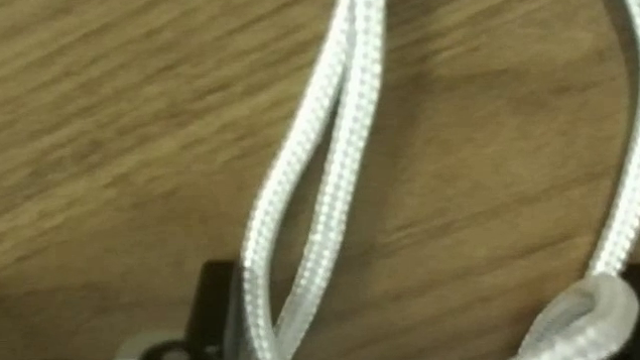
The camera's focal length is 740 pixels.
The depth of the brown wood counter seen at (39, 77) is 14.3 centimeters.
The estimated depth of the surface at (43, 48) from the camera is 14.1 centimeters.
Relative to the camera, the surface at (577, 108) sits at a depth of 14.6 centimeters.
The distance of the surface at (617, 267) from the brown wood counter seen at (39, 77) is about 12.2 centimeters.
